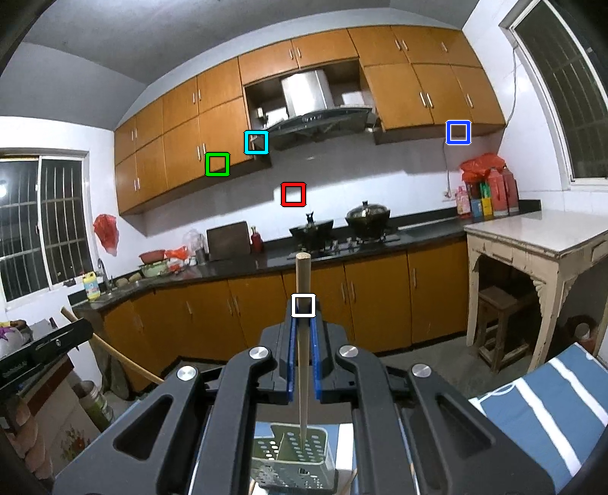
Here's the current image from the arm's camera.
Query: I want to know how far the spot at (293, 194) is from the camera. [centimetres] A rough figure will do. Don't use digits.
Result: one hundred ninety-three centimetres
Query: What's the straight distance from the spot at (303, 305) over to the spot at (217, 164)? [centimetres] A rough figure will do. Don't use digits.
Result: one hundred seventy-six centimetres
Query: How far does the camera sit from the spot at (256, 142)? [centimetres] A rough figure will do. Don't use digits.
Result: one hundred fifty-six centimetres
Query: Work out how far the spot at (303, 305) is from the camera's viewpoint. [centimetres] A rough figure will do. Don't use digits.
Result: eleven centimetres
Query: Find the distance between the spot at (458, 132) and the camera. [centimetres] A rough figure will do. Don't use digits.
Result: one hundred forty-six centimetres
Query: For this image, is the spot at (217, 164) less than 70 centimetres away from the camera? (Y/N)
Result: N
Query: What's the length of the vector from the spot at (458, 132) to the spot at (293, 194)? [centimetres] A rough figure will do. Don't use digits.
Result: one hundred fifty-four centimetres
